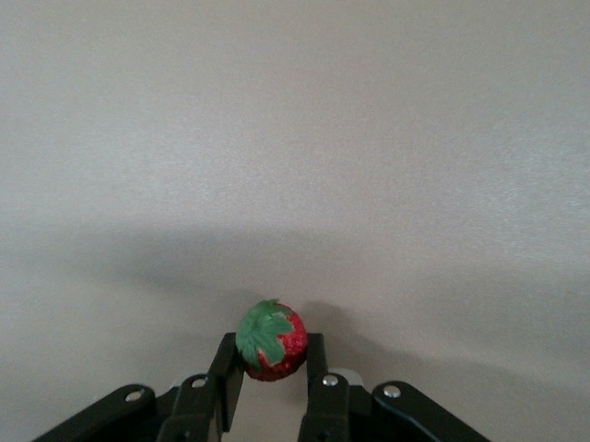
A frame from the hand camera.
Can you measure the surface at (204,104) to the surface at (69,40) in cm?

Roughly 11 cm in a straight line.

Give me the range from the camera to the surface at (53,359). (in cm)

The depth is 22 cm.

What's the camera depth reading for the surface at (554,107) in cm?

It's roughly 15 cm from the lens.

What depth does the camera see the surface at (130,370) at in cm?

21 cm.

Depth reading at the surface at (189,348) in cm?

The surface at (189,348) sits about 20 cm away.

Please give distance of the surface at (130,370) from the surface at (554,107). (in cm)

Around 26 cm.

